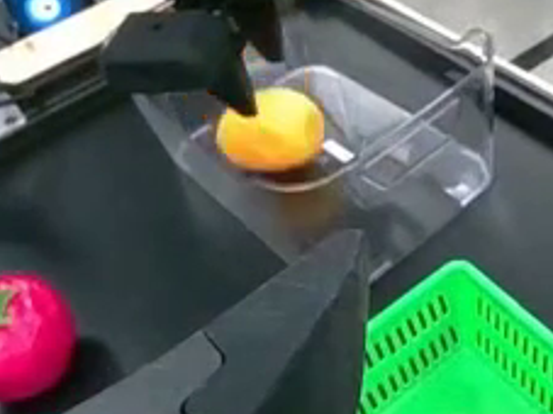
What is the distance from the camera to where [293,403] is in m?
0.073

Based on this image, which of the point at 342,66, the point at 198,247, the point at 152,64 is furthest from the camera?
the point at 342,66

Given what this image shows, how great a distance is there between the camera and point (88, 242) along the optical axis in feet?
1.984

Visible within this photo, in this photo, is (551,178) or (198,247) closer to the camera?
(551,178)

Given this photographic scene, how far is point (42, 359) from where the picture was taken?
1.594ft

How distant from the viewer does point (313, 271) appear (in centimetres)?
9.2

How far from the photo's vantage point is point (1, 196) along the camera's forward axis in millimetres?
674

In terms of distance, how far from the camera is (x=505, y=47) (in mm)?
2069

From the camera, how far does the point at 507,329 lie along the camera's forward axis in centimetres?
39.0

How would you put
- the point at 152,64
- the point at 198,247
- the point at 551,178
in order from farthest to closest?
1. the point at 198,247
2. the point at 551,178
3. the point at 152,64

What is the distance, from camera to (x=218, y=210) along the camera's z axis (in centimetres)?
58.8

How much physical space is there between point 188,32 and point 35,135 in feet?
1.047

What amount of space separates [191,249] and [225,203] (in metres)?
0.043

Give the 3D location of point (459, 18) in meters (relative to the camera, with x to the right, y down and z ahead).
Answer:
(0.530, -0.551, 2.232)

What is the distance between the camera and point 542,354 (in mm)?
369

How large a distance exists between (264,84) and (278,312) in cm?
61.2

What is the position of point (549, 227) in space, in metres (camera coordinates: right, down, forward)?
(0.172, 0.014, 0.483)

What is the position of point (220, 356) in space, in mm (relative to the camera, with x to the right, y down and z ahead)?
(-4, 13, 74)

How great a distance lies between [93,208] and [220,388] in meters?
0.577

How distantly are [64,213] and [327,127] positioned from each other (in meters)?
0.203

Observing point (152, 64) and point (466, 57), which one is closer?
point (152, 64)

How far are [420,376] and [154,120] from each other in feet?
1.030

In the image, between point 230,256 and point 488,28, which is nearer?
point 230,256
